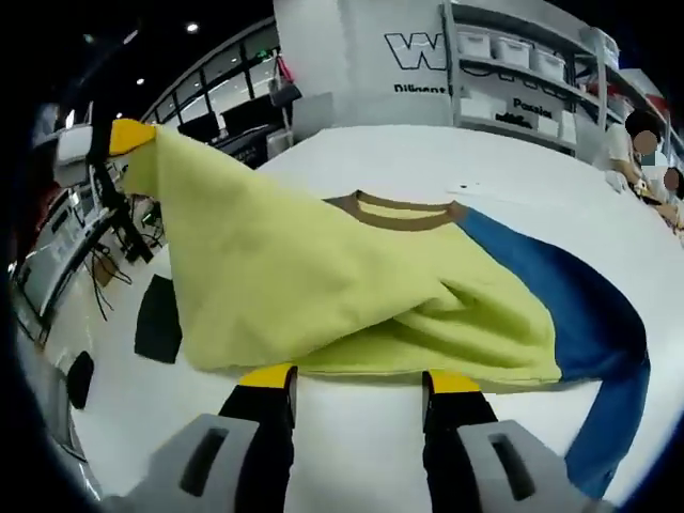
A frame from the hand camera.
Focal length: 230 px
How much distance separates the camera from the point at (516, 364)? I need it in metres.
0.11 m
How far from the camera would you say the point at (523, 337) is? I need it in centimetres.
12 cm
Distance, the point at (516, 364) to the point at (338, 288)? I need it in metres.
0.13 m
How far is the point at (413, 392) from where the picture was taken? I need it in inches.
5 in
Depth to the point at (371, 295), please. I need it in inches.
5 in
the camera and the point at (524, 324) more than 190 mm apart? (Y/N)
N
